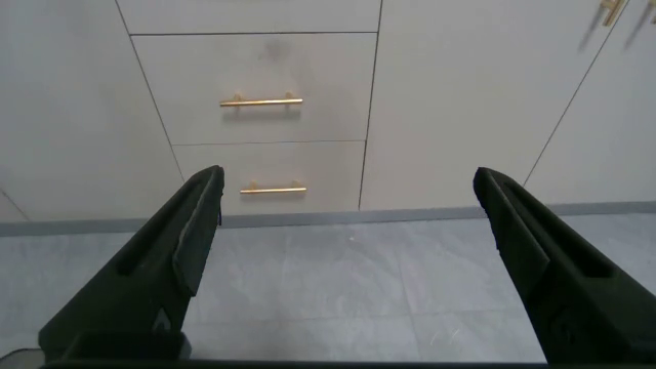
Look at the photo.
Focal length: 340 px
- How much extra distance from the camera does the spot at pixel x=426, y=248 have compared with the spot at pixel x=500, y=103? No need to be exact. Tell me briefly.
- Looks like 20 centimetres.
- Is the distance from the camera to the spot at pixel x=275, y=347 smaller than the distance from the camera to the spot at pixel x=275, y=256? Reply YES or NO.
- YES
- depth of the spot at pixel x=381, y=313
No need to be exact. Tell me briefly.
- About 80 centimetres.
